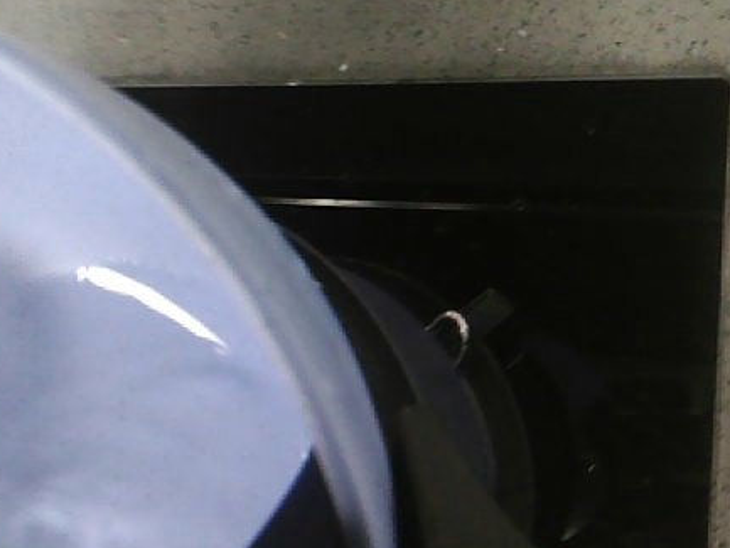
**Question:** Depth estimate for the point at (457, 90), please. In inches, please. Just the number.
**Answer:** 13.6

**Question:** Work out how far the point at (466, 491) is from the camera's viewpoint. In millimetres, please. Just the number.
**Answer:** 91

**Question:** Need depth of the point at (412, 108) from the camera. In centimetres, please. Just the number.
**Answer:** 35.0

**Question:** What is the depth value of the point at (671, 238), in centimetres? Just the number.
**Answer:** 30.7

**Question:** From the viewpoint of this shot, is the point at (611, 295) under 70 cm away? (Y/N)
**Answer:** Y

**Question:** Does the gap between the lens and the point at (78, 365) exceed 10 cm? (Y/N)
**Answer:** Y

